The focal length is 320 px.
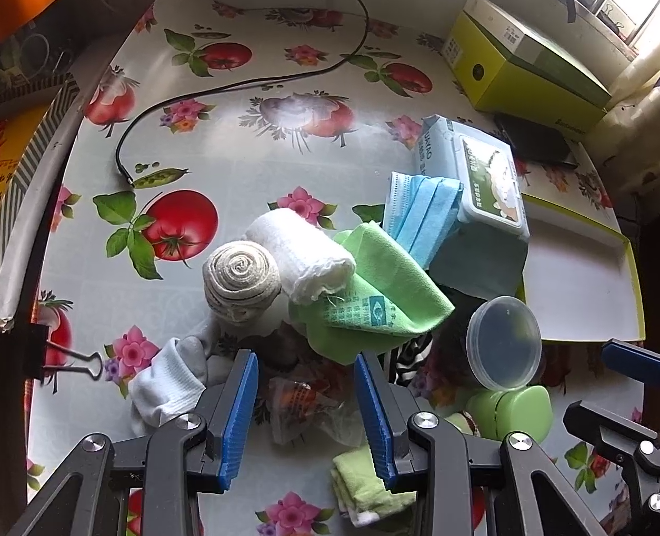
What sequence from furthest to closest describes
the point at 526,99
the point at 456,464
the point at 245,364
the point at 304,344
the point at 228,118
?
the point at 526,99
the point at 228,118
the point at 304,344
the point at 245,364
the point at 456,464

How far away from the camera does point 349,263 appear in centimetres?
19.0

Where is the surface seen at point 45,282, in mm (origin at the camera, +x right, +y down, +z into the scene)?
(-255, 11, 208)

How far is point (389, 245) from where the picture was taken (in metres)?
0.195

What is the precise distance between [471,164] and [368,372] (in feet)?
0.715

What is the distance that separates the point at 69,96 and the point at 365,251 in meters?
0.426

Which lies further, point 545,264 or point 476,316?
point 545,264

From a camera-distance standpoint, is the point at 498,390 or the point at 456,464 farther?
the point at 498,390

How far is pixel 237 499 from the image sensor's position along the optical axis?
0.622 feet

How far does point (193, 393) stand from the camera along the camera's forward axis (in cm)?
17.6

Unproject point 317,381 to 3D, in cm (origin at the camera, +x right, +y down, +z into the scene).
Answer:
(-0.8, 7.6, 20.8)

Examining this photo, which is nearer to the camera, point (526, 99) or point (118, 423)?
point (118, 423)

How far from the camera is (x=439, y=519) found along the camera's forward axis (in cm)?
4.7

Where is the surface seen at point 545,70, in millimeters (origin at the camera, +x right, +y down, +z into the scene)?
(294, -264, 300)

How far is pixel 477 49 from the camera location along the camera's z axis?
1.124 feet

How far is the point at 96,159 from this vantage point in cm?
24.9

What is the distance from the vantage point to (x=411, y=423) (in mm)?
78

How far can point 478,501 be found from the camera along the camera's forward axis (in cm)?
21.8

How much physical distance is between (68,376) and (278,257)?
0.206 meters

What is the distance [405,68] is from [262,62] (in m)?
0.198

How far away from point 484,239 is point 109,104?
0.389 m

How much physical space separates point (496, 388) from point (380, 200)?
0.192m

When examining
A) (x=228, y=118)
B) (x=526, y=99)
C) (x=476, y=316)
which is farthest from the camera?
(x=526, y=99)
